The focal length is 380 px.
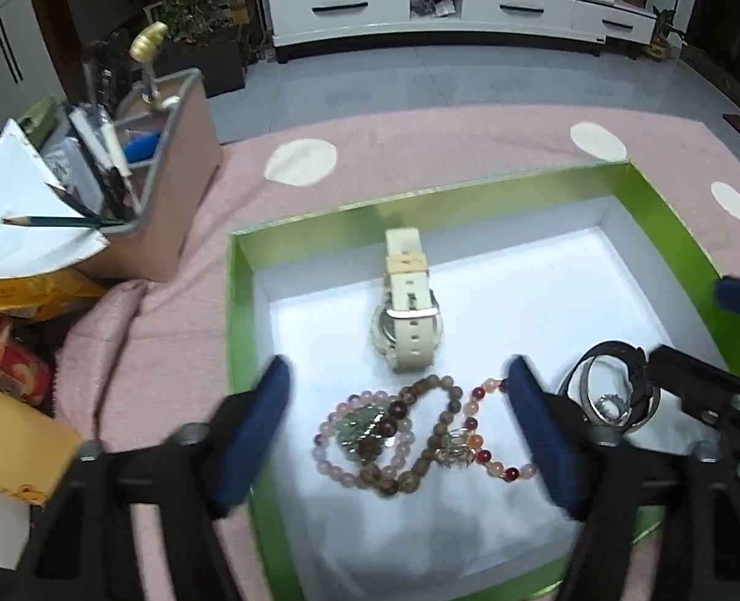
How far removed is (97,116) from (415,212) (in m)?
0.259

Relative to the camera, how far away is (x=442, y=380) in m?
0.215

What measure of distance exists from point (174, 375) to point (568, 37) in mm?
2075

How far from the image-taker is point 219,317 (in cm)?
25.4

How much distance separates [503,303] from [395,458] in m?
0.124

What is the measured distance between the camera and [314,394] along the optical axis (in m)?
0.220

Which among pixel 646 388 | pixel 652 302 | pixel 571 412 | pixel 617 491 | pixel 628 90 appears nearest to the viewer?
pixel 617 491

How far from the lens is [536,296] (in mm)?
243

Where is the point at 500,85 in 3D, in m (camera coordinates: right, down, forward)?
(0.504, -0.837, 1.234)

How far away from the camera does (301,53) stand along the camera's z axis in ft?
4.619

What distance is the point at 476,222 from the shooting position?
0.231m

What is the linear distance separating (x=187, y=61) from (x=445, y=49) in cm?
114.3

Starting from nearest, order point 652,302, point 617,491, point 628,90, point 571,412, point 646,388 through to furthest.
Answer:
point 617,491 < point 571,412 < point 646,388 < point 652,302 < point 628,90

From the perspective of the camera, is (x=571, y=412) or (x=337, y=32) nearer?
(x=571, y=412)

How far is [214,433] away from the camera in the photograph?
79 millimetres

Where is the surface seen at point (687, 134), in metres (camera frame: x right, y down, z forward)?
(0.447, -0.223, 0.348)

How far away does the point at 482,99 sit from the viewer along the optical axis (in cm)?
117.5

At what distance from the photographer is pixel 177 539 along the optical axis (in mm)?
49

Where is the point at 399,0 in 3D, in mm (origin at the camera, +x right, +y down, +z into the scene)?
(102, -1248, 1201)

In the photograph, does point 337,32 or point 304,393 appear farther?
point 337,32

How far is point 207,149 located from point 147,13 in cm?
350.3

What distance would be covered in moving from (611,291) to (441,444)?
16.9 cm

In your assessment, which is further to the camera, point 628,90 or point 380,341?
point 628,90
